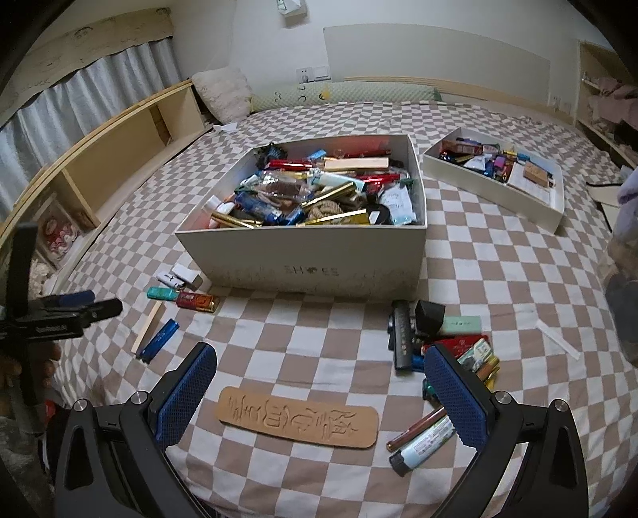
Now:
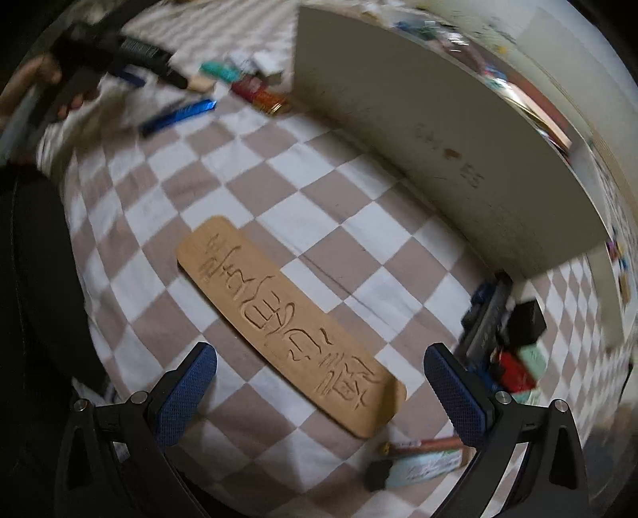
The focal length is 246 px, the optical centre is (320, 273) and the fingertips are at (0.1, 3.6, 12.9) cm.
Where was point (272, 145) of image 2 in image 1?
[225, 331]
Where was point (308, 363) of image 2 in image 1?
[311, 428]
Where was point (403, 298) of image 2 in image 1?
[342, 365]
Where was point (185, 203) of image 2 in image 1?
[203, 390]
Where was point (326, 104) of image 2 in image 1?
[235, 283]
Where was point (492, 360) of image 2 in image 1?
[423, 353]
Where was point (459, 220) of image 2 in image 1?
[350, 293]
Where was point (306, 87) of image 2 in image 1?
[217, 278]
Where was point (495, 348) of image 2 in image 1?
[421, 345]
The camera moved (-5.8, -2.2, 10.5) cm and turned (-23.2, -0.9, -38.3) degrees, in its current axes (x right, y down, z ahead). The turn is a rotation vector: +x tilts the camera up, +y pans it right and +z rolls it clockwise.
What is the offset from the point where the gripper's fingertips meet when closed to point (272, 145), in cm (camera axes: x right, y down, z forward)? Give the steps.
Same point in image 1: (225, 331)
Lens distortion: too large to triangulate
Depth by eye ≈ 17.8 cm
Right of the camera ≈ -3.9 cm
Down from the camera ≈ -10.5 cm
Offset = (right, down, depth) - fingertips = (-3.9, -10.5, 17.8) - (0.1, 3.6, 12.9) = (-4.0, -14.1, 4.9) cm
Between the fingers? no
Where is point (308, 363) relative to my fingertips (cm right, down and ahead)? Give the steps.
Same point in image 1: (311, 428)
Lens distortion: too large to triangulate
Depth by eye ≈ 13.0 cm
Right of the camera ≈ -0.7 cm
Down from the camera ≈ 5.0 cm
Offset = (right, down, depth) - fingertips = (-0.7, 5.0, 13.0) - (0.1, 3.6, 12.9) = (-0.8, 1.4, 0.1) cm
Between the fingers? maybe
